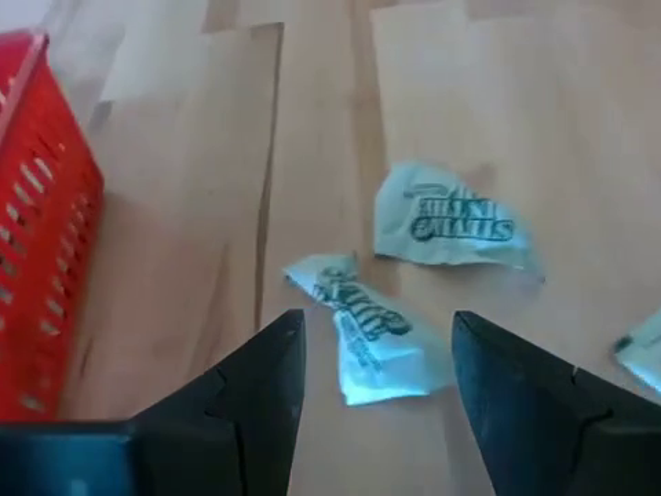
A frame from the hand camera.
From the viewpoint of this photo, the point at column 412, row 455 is 11 centimetres away.
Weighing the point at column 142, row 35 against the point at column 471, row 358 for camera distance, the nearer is the point at column 471, row 358.
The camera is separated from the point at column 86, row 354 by 14 centimetres.
